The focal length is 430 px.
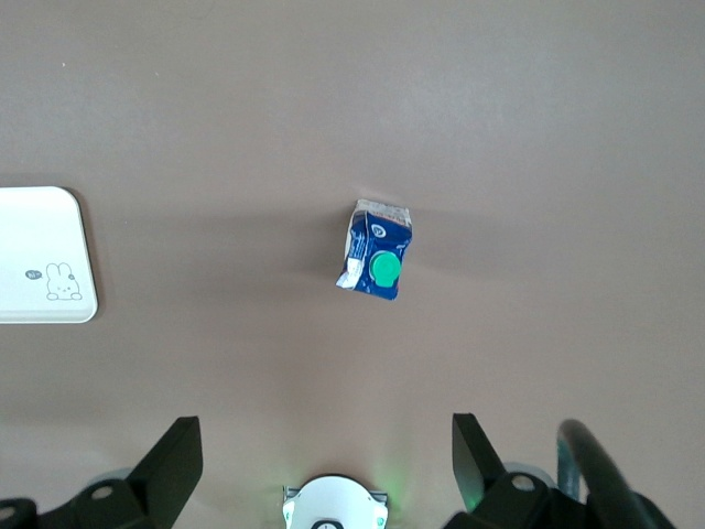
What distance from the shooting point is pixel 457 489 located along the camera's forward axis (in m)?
0.749

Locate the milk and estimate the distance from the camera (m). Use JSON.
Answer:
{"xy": [377, 251], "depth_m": 0.444}

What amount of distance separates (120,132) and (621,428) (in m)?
0.909

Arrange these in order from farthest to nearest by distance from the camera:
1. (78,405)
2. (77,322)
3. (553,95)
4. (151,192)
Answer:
(78,405)
(77,322)
(151,192)
(553,95)

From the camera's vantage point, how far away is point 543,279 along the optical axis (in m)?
0.635

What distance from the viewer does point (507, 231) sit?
2.033 feet

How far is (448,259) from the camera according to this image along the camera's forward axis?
63.6 centimetres

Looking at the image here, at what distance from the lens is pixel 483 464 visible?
0.115 meters

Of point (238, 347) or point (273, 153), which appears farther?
point (238, 347)

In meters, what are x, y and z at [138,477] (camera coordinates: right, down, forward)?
(-0.059, 0.057, 0.114)

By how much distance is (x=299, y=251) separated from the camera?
648mm

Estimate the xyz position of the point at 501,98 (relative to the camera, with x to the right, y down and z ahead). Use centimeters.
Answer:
(19.8, -22.6, 57.2)

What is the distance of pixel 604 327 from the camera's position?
64.9cm

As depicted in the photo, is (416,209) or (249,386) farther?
(249,386)

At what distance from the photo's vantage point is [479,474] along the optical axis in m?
0.115

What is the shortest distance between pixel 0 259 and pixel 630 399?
40.78 inches

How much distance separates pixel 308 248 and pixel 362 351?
18.7 cm

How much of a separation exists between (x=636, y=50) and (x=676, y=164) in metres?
0.164
